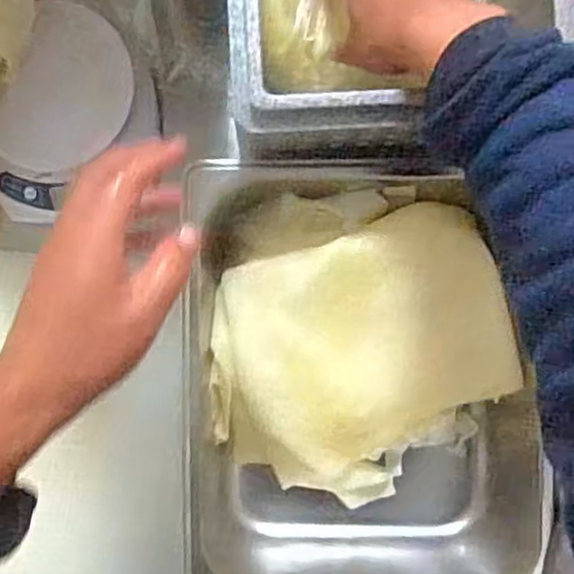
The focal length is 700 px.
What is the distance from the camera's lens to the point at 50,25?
21.71 inches

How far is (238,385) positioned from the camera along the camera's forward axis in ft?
1.776

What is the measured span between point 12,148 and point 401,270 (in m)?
0.335

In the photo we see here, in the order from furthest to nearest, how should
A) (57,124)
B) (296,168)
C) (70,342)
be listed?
1. (57,124)
2. (296,168)
3. (70,342)

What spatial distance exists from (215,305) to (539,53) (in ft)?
0.977

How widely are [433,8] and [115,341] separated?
26.7 cm

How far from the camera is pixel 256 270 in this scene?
1.732 feet

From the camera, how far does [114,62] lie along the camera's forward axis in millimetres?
565

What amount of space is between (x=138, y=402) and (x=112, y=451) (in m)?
0.052

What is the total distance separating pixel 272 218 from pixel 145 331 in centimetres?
22.2

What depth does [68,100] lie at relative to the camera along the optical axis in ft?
1.889

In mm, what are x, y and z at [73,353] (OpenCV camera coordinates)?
(-103, 32, 331)

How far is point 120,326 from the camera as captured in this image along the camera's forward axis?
1.118ft

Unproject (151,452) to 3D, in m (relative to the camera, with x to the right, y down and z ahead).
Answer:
(-0.128, 0.154, 0.645)

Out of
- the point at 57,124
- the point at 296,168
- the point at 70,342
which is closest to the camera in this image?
the point at 70,342

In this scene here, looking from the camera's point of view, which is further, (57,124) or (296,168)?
(57,124)

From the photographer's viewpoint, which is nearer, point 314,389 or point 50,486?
point 314,389

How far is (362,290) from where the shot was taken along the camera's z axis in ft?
1.736

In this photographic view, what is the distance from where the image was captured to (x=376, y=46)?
452 millimetres

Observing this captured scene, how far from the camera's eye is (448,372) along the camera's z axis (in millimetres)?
555

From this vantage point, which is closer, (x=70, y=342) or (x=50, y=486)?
(x=70, y=342)

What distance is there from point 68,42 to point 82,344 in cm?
32.8

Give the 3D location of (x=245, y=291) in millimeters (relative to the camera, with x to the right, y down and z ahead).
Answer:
(-33, 4, 530)
